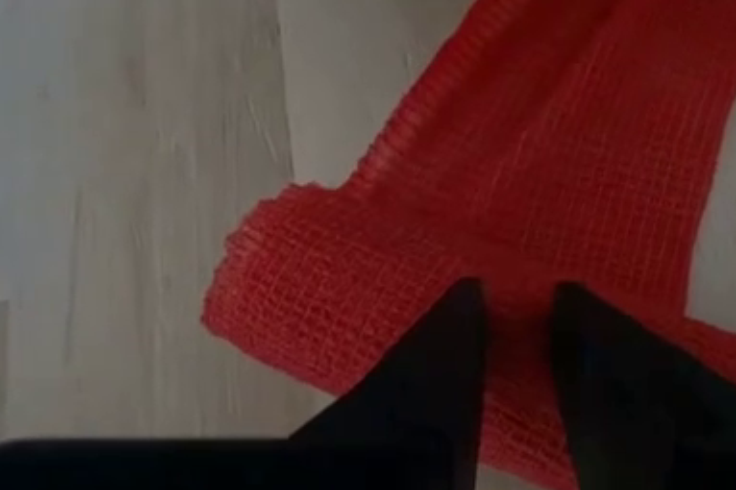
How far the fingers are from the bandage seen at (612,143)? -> That's about 4.5 centimeters.
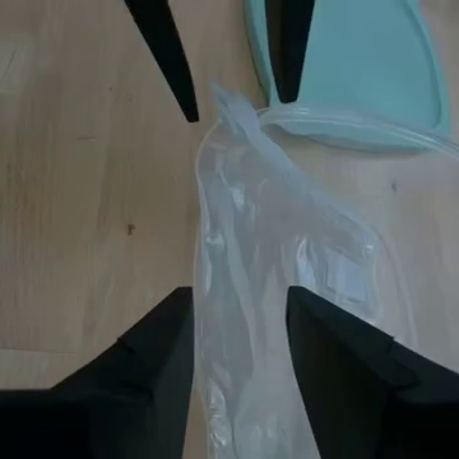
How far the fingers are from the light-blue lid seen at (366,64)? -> That's about 25.0 centimeters.
